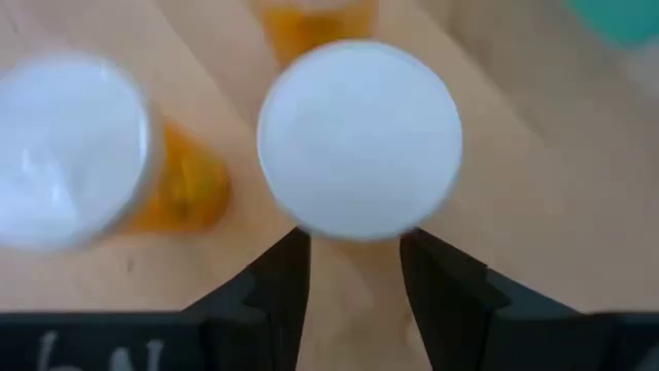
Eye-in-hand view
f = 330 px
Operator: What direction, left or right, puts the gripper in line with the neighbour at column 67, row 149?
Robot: left
